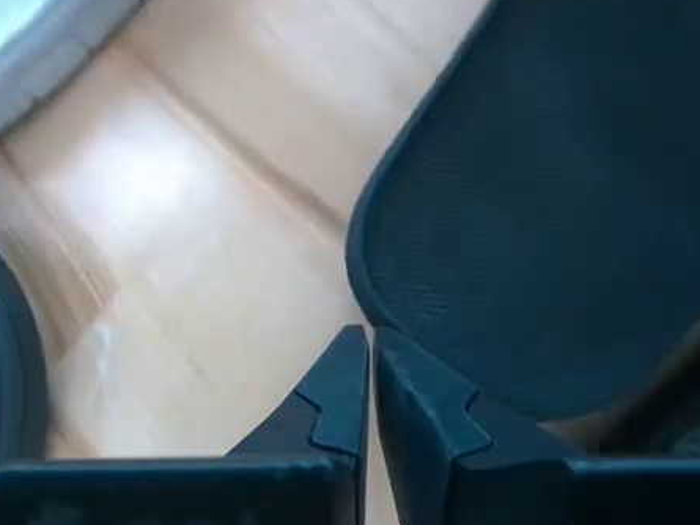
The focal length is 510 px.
**depth from camera for the spot at 55,349
(in millimeters) Return JSON.**
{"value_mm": 165}

**What's the range from the camera to the spot at 301,324 (millimeters)? Return JSON.**
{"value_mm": 151}

**Of the spot at 614,106 and the spot at 110,268, which has the smaller depth? Return JSON.**
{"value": "spot at 614,106"}

**Depth to the spot at 192,312, please. (in millimeters) Return JSON.**
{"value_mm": 158}

